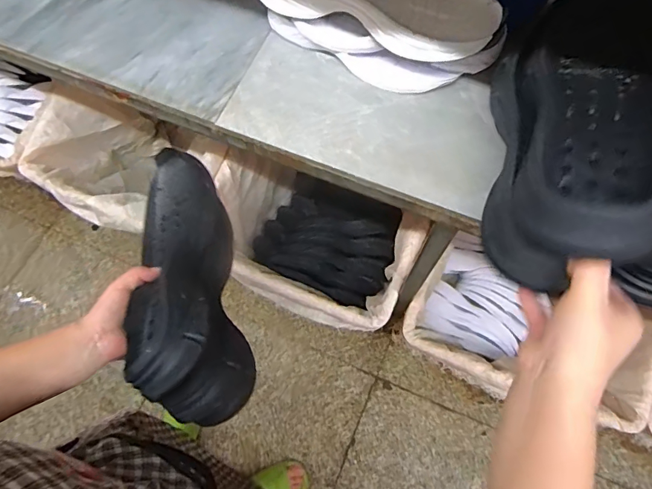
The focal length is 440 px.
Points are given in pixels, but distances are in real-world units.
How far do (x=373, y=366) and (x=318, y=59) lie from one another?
98.0cm

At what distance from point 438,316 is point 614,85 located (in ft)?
2.832

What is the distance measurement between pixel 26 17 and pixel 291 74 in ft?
1.338

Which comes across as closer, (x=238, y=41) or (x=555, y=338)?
(x=555, y=338)

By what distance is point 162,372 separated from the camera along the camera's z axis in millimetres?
401

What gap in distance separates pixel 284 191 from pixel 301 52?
0.731 m

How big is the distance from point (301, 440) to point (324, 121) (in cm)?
103.0

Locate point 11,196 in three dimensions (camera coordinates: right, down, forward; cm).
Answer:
(-117.6, -18.0, 164.6)

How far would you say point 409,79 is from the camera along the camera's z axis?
56.5cm

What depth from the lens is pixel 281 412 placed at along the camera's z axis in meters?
1.315

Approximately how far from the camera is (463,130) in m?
0.546

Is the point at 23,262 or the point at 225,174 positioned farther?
the point at 23,262

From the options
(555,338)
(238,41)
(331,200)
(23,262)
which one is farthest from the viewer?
(23,262)

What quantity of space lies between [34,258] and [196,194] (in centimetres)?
131.2

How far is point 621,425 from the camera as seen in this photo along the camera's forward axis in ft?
2.633

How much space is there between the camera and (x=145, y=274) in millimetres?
505

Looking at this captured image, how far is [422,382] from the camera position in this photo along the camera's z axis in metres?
1.315

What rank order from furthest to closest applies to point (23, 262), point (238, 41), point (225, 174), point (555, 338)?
point (23, 262)
point (225, 174)
point (238, 41)
point (555, 338)

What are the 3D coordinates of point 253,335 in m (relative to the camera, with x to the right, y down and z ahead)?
(-0.233, 0.293, 1.406)

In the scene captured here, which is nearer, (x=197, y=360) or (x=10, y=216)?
(x=197, y=360)

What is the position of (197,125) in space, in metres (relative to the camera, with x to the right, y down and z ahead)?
(-0.172, -0.158, 0.586)

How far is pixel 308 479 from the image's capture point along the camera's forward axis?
1.242m

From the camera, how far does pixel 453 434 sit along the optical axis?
1262 mm
